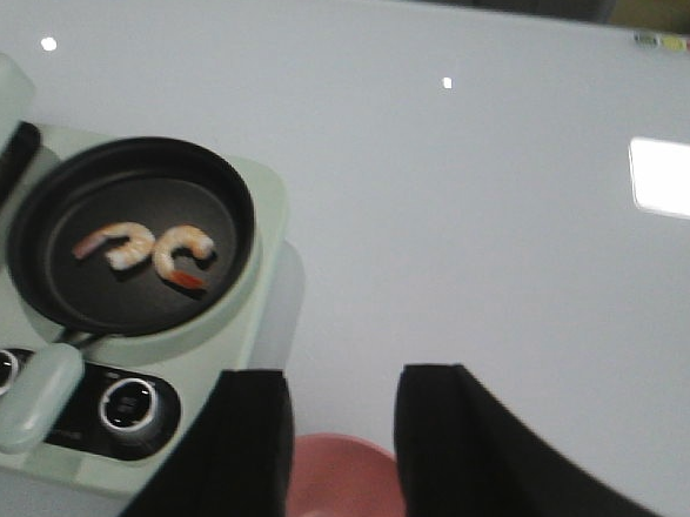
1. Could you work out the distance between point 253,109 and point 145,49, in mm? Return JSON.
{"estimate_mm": 156}
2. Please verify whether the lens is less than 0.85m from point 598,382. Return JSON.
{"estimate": true}
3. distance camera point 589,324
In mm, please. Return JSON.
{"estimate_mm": 459}
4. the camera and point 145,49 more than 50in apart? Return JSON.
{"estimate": false}
